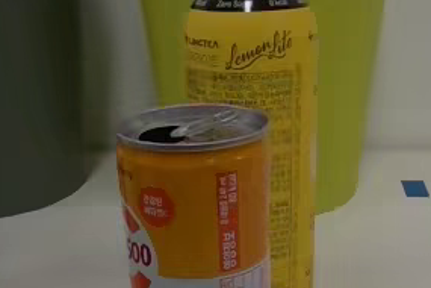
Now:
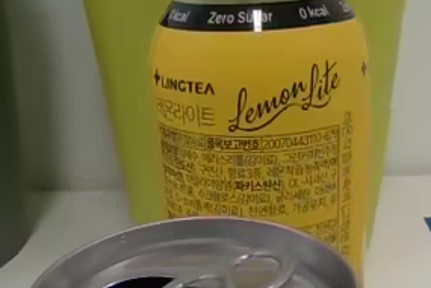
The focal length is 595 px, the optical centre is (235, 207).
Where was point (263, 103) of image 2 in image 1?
[246, 53]
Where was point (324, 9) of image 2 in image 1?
[285, 1]
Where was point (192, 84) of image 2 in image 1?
[206, 41]
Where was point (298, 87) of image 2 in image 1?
[266, 44]
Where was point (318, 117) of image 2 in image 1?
[278, 64]
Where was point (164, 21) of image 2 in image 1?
[192, 6]
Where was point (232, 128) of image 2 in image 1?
[227, 67]
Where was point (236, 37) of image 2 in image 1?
[231, 14]
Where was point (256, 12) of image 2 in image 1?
[247, 2]
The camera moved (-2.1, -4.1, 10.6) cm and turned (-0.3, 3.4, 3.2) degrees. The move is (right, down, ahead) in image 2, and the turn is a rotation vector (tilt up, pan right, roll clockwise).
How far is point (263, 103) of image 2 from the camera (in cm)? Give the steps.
Same point in image 1: (246, 53)
Lens distortion: small
Corrected for the turn = (246, 53) rotated by (0.3, -3.4, -3.2) degrees = (202, 50)
Shift in x = 202 - 263 = -61 px
Pixels from centre = 202 - 235 = -33 px
Depth = (focal length * move right - pixels from centre * move ahead) / shift = (595 * (-2.1) - (-33) * 10.6) / (-61) = (-1249.5 - (-349.8)) / (-61) = -899.7 / (-61) = 14.7 cm
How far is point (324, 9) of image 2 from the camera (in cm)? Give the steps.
Same point in image 1: (285, 1)
Lens distortion: small
Corrected for the turn = (285, 1) rotated by (0.3, -3.4, -3.2) degrees = (238, -3)
Shift in x = 238 - 324 = -86 px
Pixels from centre = 238 - 235 = 3 px
Depth = (focal length * move right - pixels from centre * move ahead) / shift = (595 * (-2.1) - 3 * 10.6) / (-86) = (-1249.5 - 31.8) / (-86) = -1281.3 / (-86) = 14.9 cm
